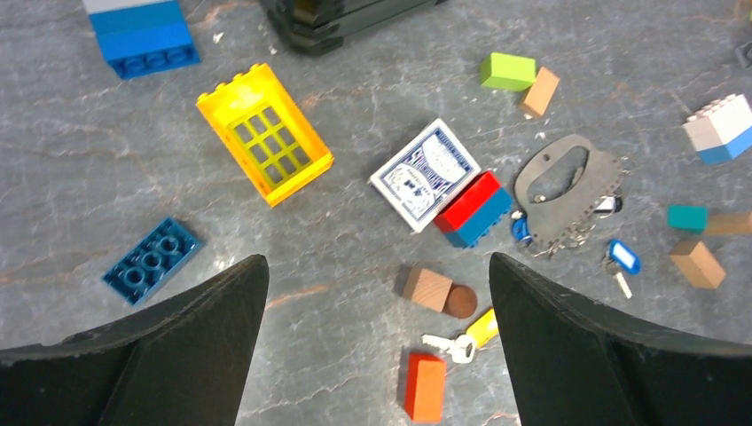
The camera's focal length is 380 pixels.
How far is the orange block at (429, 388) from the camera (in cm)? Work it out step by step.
Actual size ≈ 3.2 cm
Opposite edges: (406, 386), (443, 390)
Size in pixels = √((443 − 406)² + (390 − 386)²) = 37 px
Distance = focal length × actual size ÷ size in pixels = 380 × 3.2 ÷ 37 = 32.9 cm
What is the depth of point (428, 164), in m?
0.350
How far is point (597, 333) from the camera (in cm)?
7.6
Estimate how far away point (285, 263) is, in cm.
32.8
